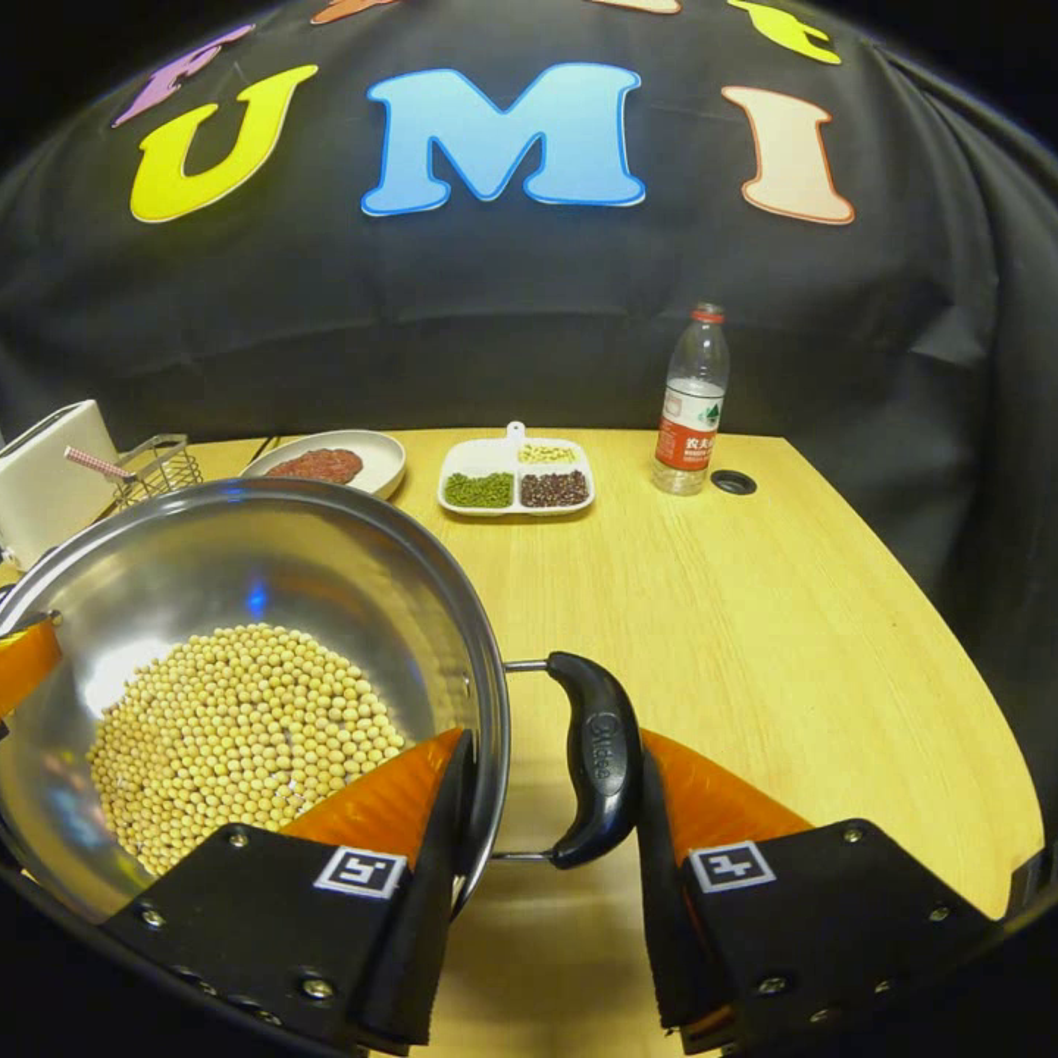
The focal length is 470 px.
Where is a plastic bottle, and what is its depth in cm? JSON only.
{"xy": [700, 362], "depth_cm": 41.2}
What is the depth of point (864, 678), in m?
0.288
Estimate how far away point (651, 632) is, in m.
0.341
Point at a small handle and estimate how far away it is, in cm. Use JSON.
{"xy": [601, 732], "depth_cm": 12.1}
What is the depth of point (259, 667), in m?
0.204
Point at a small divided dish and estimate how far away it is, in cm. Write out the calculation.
Location: (484, 457)
Edges: (440, 471), (590, 467)
Size in pixels = √((590 − 440)² + (471 − 467)²) = 150 px
Physical size ≈ 16.7 cm
Distance from the camera = focal length × physical size ÷ size in pixels = 470 × 16.7 ÷ 150 = 52.3 cm
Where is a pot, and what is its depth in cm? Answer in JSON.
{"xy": [288, 553], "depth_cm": 22.0}
